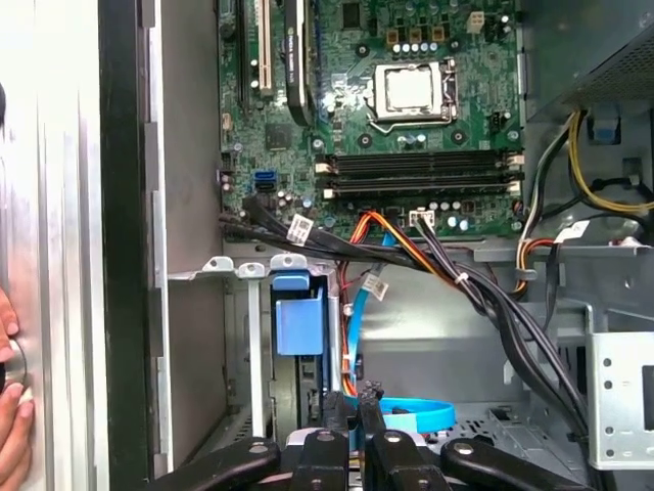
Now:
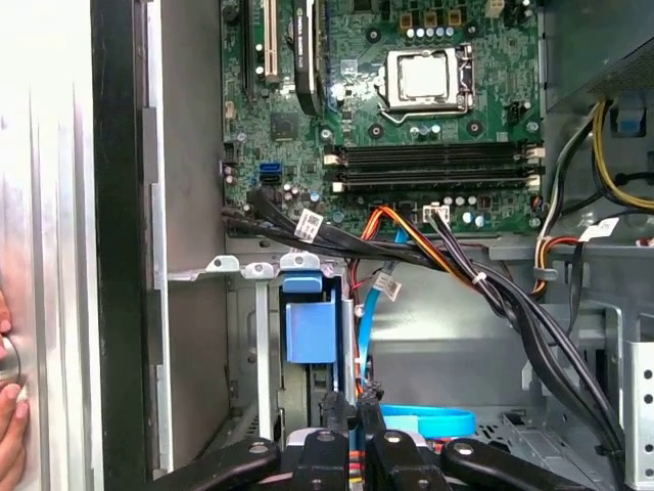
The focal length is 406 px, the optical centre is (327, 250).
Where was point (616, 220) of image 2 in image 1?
[587, 222]
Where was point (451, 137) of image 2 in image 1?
[436, 146]
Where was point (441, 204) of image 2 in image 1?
[427, 209]
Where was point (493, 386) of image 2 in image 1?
[480, 383]
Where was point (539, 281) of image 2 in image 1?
[520, 281]
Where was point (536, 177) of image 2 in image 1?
[516, 183]
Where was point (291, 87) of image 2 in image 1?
[284, 100]
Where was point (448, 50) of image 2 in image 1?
[432, 64]
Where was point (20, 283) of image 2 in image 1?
[27, 288]
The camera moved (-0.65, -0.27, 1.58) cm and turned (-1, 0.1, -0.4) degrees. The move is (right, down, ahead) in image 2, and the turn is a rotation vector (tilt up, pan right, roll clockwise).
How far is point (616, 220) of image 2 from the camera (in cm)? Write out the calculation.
In image 1: (587, 222)
Lens distortion: small
Corrected for the turn = (587, 222) rotated by (1, -0.1, 0.4) degrees = (587, 217)
Shift in x = 587 - 616 = -29 px
Pixels from centre = 587 - 327 = 260 px
Depth = (focal length · move right - pixels from centre · move ahead) / shift = (406 · (-0.65) - 260 · 1.58) / (-29) = (-263.9 - 410.8) / (-29) = -674.7 / (-29) = 23.3 cm
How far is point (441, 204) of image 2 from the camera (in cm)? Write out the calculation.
In image 1: (427, 209)
Lens distortion: small
Corrected for the turn = (427, 209) rotated by (1, -0.1, 0.4) degrees = (427, 203)
Shift in x = 427 - 441 = -14 px
Pixels from centre = 427 - 327 = 100 px
Depth = (focal length · move right - pixels from centre · move ahead) / shift = (406 · (-0.65) - 100 · 1.58) / (-14) = (-263.9 - 158) / (-14) = -421.9 / (-14) = 30.1 cm
